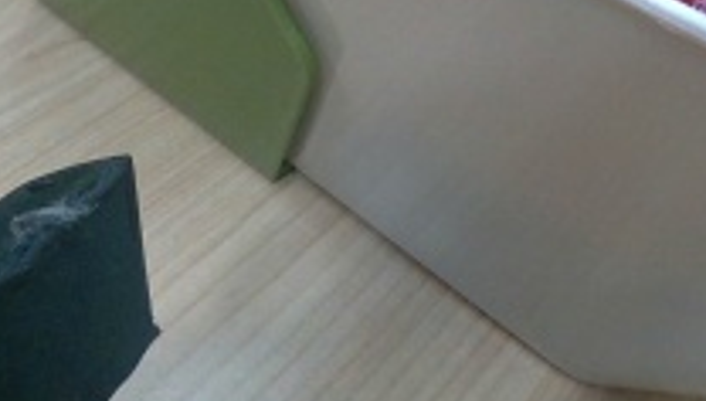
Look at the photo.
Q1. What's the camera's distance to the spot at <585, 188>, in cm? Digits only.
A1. 9.3

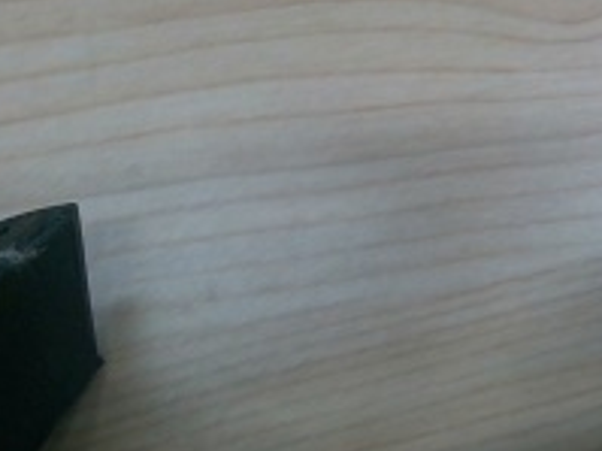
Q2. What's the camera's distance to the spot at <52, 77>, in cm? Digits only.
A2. 12.4

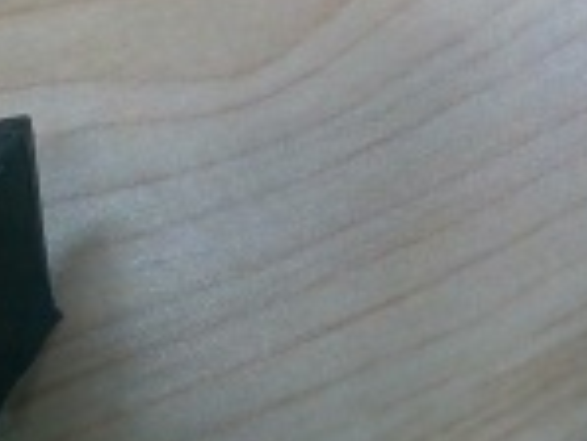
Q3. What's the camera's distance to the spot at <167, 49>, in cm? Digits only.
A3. 11.6

